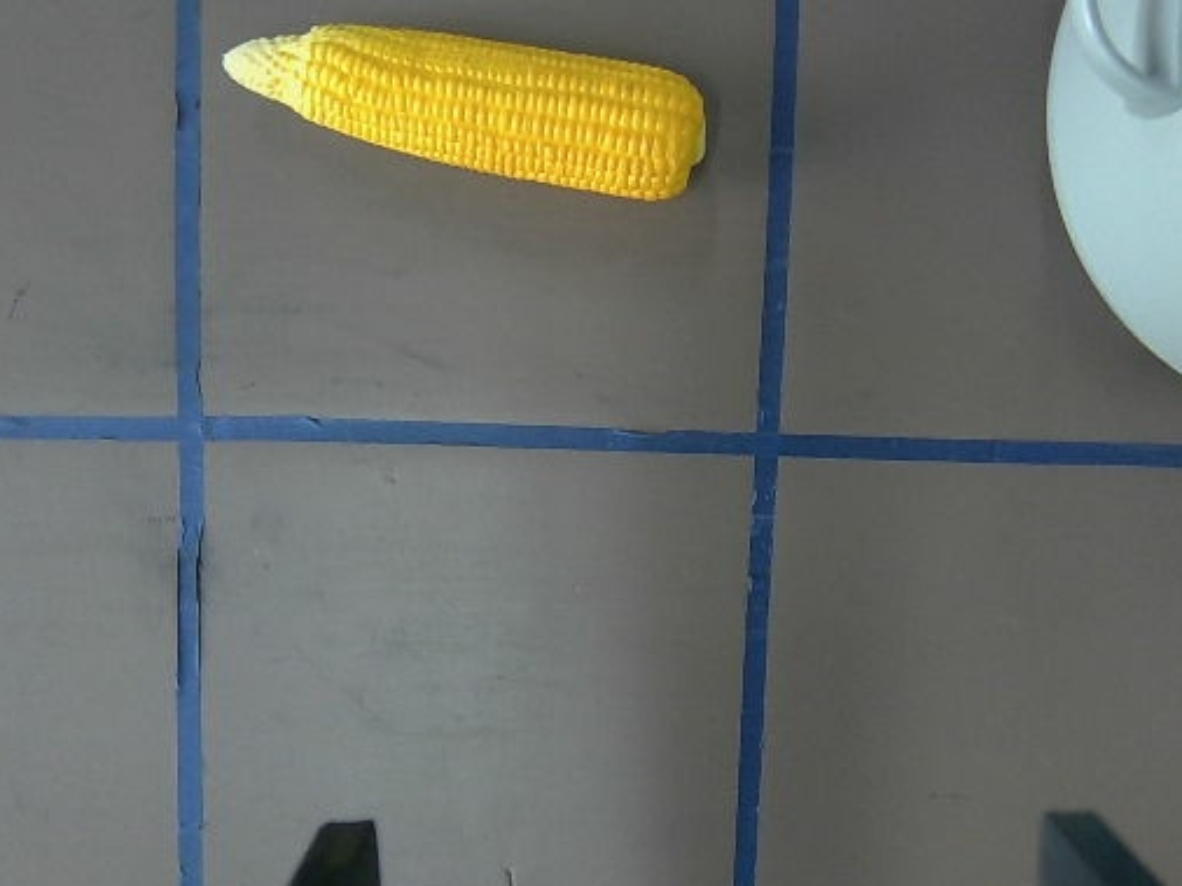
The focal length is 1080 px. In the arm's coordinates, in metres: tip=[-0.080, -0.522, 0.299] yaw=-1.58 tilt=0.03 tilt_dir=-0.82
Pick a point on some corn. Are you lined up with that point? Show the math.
Corn: at (519, 111)
Going straight down, the gripper lands at: (632, 527)
Gap right in the picture ≈ -0.042 m
Gap up in the picture ≈ 0.162 m
Picture right, in the arm's axes = (cos(yaw), sin(yaw)) = (cos(-1.58), sin(-1.58)) = (-0.009, -1.000)
Picture up, in the arm's axes = (-sin(yaw), cos(yaw)) = (1.000, -0.009)
Move = gap right × picture right + gap up × picture up = -0.042 × (-0.009, -1.000) + 0.162 × (1.000, -0.009) = (0.162, 0.041) m
Goal = tip + move = (-0.080, -0.522) + (0.162, 0.041) = (0.082, -0.481) m
Length of the move = √(0.162² + 0.041²) = 0.167 m
Lined up (within 0.02 m)? 0.167 ≥ 0.02, so no
